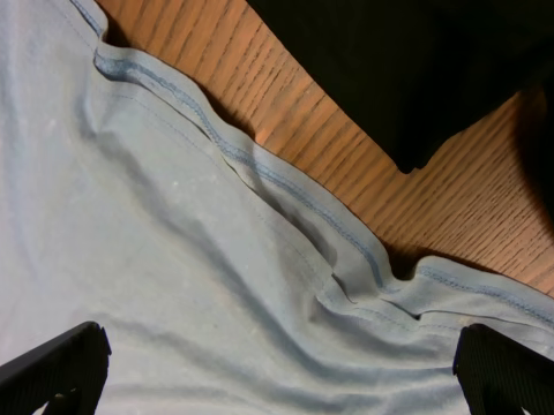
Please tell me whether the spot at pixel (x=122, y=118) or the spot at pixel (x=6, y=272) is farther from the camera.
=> The spot at pixel (x=6, y=272)
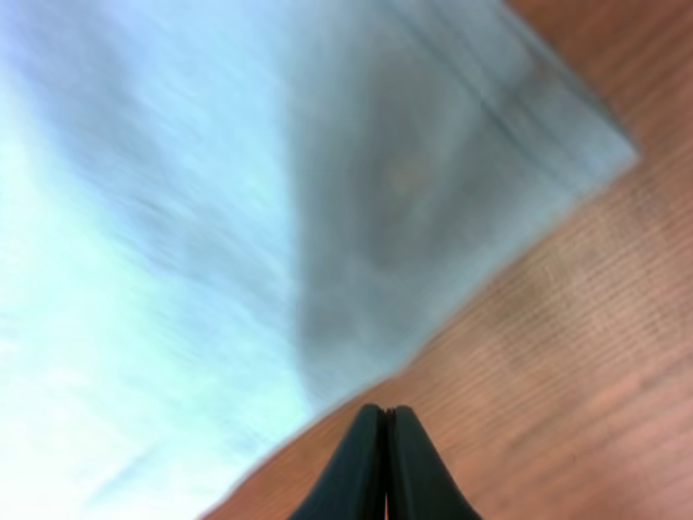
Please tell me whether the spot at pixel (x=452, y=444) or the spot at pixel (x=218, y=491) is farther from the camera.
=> The spot at pixel (x=218, y=491)
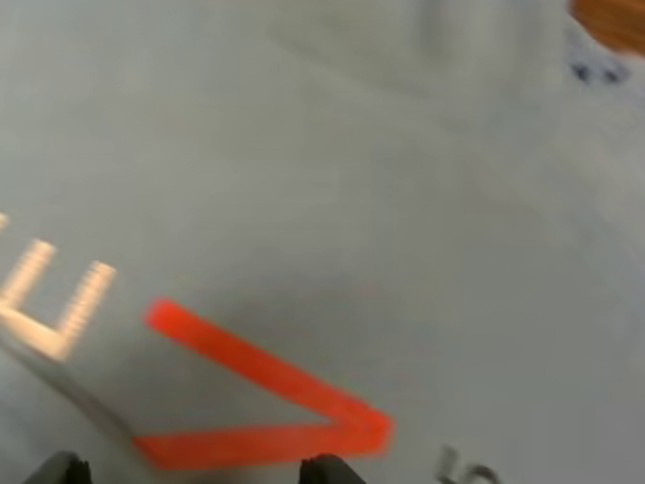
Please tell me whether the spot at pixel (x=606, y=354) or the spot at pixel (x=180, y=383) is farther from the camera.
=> The spot at pixel (x=606, y=354)
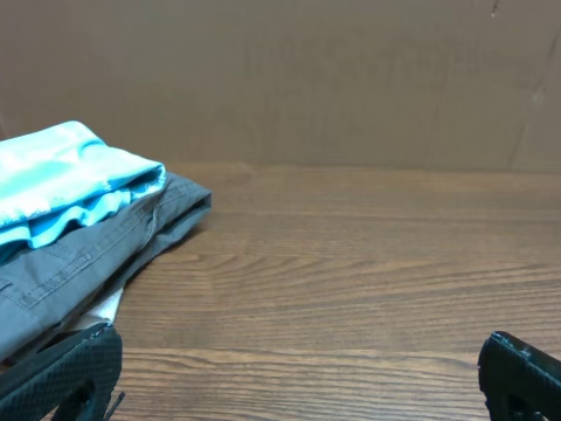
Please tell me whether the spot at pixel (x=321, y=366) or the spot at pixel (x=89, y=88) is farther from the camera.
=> The spot at pixel (x=89, y=88)
